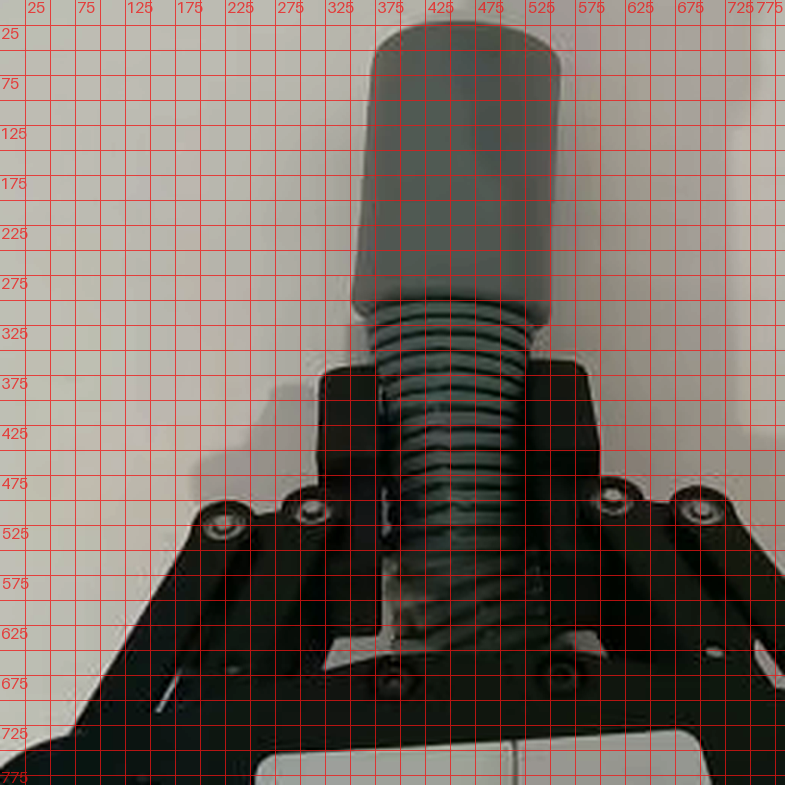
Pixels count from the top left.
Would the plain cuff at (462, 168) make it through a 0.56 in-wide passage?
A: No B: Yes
A
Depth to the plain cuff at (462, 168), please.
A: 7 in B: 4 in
A
